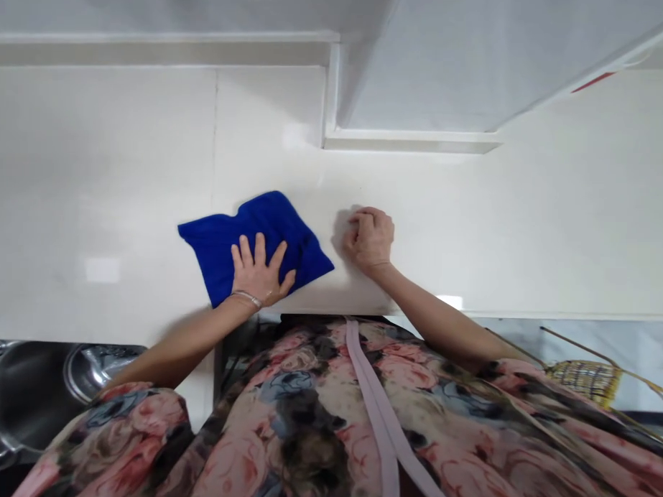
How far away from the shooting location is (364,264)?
404mm

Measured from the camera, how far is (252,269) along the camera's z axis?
0.389m

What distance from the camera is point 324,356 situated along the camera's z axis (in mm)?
283

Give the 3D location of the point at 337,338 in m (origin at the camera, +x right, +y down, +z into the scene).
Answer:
(0.007, 0.167, 0.335)

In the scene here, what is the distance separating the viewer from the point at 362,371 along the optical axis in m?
0.239

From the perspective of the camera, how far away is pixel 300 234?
417mm

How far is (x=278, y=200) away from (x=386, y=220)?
191mm

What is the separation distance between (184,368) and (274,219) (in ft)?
1.049

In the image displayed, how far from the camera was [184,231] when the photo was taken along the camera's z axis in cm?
37.6

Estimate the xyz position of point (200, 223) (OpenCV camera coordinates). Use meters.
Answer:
(-0.231, -0.059, 0.382)

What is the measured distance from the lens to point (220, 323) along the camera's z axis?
33.1cm

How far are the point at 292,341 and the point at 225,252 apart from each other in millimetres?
222

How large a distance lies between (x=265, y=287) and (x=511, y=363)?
0.322 m

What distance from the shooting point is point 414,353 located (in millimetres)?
275

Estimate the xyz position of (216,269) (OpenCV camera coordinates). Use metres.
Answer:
(-0.201, 0.048, 0.383)

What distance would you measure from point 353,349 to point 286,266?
0.647 ft

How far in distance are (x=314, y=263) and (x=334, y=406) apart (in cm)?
26.4

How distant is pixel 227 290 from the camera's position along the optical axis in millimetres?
387
